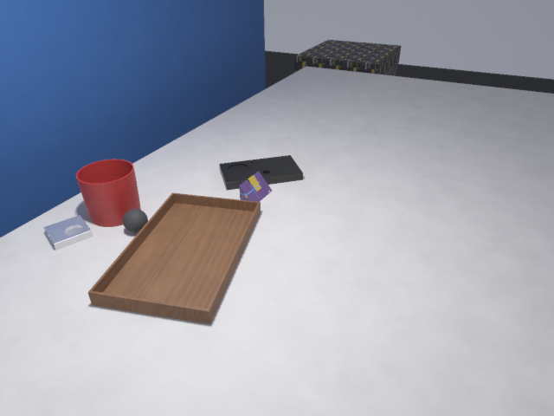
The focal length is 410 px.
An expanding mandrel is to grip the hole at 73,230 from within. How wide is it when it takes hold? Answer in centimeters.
3.1 centimetres.
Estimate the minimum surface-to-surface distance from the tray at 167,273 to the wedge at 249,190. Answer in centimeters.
2.1 centimetres.
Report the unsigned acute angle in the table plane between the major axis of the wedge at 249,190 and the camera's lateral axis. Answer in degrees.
60°.
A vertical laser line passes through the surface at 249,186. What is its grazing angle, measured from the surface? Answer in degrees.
41°.
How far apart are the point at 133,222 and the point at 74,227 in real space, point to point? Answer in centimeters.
12.0 centimetres.
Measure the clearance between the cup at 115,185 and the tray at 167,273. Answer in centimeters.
4.7 centimetres.
